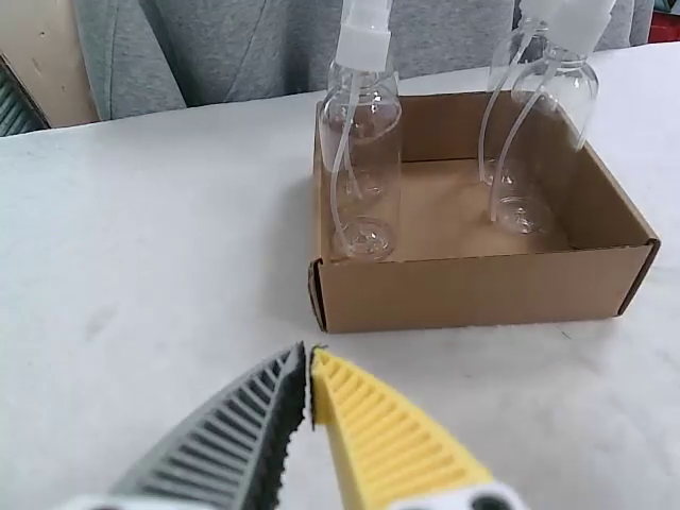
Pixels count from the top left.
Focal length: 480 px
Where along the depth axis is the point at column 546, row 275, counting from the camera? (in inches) 9.8 in
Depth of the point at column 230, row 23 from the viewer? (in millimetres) 473 mm
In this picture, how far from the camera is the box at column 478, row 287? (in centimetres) 25.3 cm
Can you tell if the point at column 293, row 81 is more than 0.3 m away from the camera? Yes
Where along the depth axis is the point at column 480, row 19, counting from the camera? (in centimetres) 48.7 cm
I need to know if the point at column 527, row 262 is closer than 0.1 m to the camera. No
